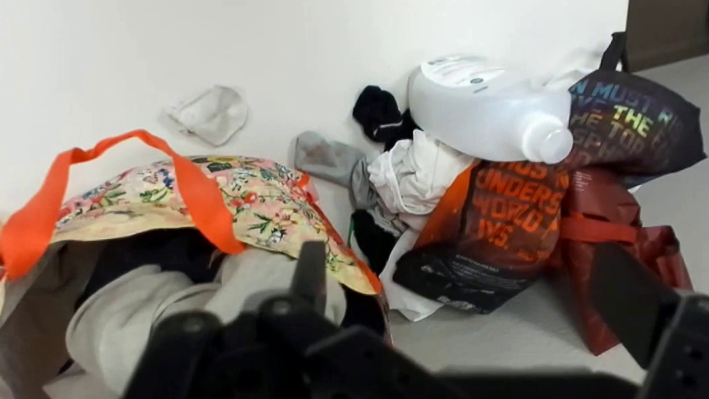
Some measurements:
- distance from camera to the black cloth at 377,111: 76.4cm
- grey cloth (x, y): 327,157
